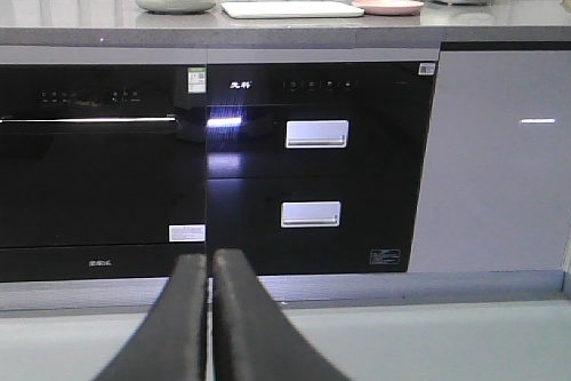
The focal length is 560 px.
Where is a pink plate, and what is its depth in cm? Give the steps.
Pixel: (375, 6)
Opposite edges: (352, 5), (420, 8)
Size in the image = sqrt((420 - 352)^2 + (8 - 5)^2) = 68 px
Actual size ≈ 18.8 cm
Distance = focal length * actual size / size in the image = 560 * 18.8 / 68 = 154.8 cm
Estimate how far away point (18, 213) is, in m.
1.503
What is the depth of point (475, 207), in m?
1.593
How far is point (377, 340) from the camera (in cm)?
154.4
